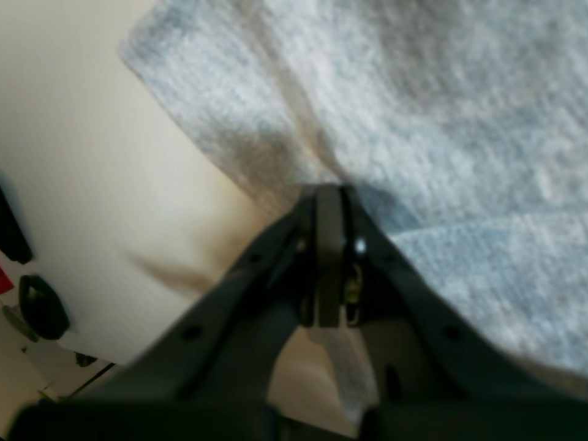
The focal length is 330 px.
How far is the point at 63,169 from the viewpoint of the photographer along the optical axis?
0.252m

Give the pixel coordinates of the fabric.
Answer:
(479, 153)

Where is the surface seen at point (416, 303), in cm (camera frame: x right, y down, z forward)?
(2.7, 1.8, 7.0)

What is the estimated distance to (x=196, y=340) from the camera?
65mm

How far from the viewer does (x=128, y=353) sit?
425 millimetres

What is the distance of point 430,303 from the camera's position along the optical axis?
2.75 inches

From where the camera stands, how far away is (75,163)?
0.772 feet

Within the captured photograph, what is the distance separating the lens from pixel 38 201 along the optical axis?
328 mm

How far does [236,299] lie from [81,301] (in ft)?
1.463

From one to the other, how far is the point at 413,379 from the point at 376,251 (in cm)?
3.3

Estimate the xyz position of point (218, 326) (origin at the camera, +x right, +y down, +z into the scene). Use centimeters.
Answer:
(-1.5, 2.1, 6.7)

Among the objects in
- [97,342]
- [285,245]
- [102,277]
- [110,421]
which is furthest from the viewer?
[97,342]

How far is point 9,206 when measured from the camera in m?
0.403

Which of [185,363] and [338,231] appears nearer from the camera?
[185,363]

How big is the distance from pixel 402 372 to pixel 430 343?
0.017 meters

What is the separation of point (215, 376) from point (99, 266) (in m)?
0.297

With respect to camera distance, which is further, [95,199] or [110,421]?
[95,199]

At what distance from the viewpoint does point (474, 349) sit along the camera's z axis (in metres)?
0.059
